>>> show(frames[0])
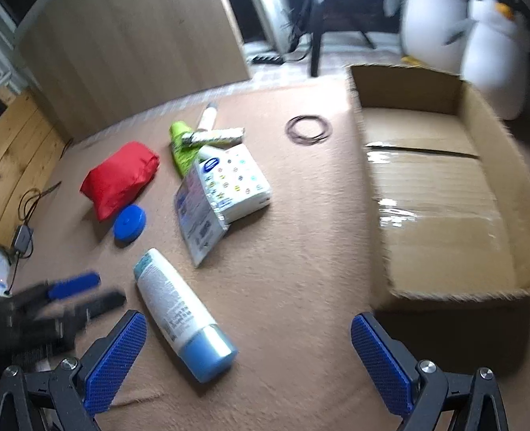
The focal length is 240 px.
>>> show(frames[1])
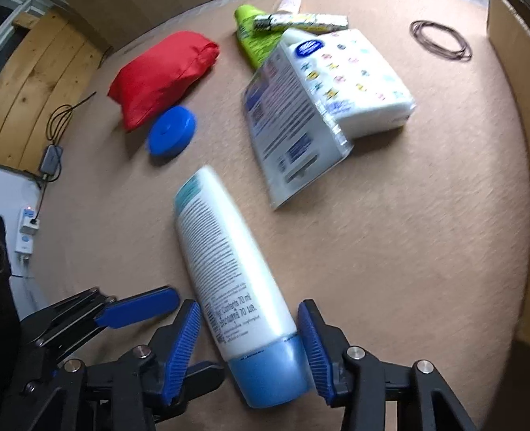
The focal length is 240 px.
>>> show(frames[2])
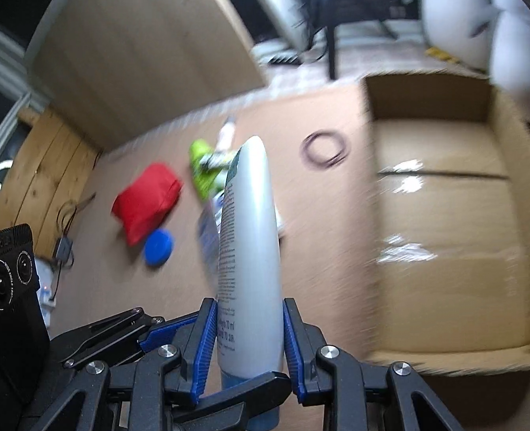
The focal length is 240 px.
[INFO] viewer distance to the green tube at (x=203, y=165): 32 cm.
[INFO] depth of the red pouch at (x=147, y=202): 32 cm.
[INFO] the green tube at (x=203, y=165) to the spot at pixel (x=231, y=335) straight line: 27 cm.
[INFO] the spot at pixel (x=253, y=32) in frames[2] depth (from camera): 42 cm.
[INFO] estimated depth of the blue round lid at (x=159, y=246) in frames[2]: 31 cm.
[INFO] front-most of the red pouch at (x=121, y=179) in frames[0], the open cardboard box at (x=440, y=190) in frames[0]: The open cardboard box.
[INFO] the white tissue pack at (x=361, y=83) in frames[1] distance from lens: 11 cm.
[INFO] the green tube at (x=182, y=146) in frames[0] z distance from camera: 31 cm.
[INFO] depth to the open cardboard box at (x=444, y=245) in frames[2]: 17 cm.
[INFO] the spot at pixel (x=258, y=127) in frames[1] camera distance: 15 cm.
